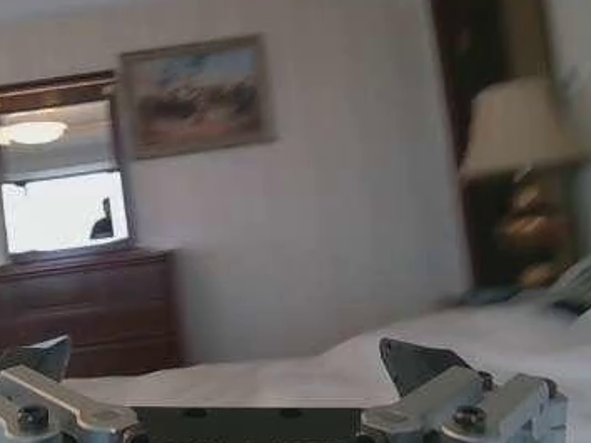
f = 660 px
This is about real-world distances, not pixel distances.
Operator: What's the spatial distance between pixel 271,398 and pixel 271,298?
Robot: 7.5 ft
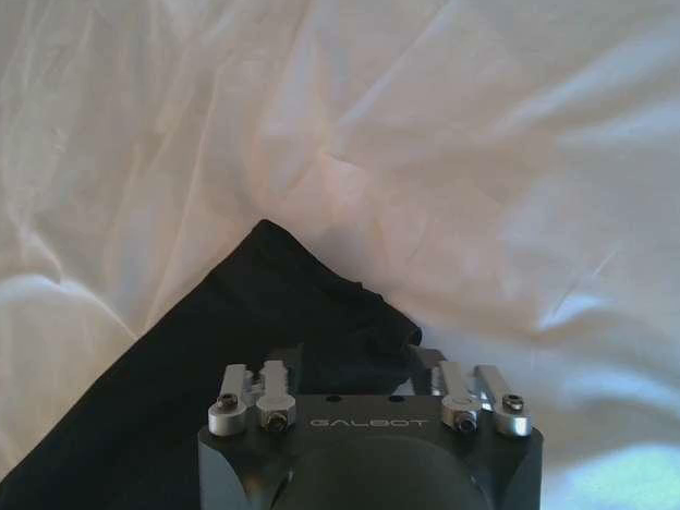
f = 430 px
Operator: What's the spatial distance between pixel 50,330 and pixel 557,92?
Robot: 1.4 ft
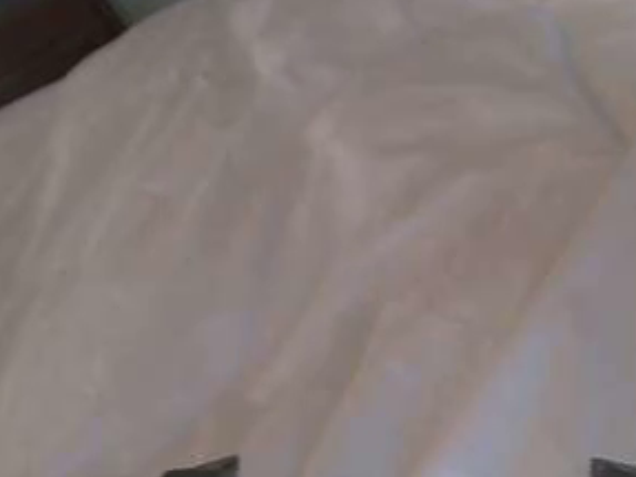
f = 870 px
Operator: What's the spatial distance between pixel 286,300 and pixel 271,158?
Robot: 0.6 ft
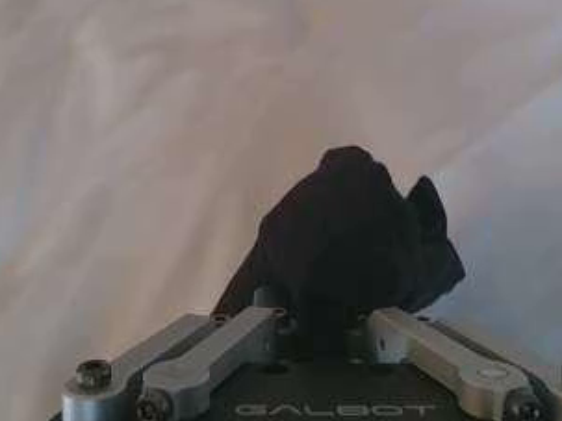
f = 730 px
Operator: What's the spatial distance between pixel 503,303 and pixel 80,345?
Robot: 0.8 ft
